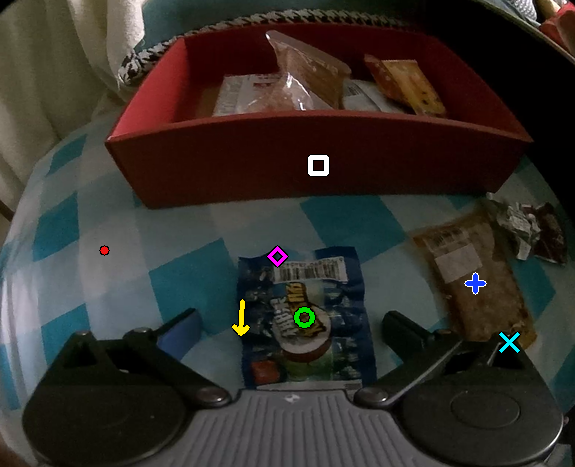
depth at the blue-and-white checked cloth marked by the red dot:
16.8 centimeters
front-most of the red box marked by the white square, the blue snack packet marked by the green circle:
The blue snack packet
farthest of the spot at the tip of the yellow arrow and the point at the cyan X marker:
The spot at the tip of the yellow arrow
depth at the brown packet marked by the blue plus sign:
15.2 centimeters
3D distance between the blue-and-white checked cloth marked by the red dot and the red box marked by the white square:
15.8 centimeters
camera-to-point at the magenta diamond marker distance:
15.5 centimeters
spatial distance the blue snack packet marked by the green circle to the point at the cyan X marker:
9.7 centimeters
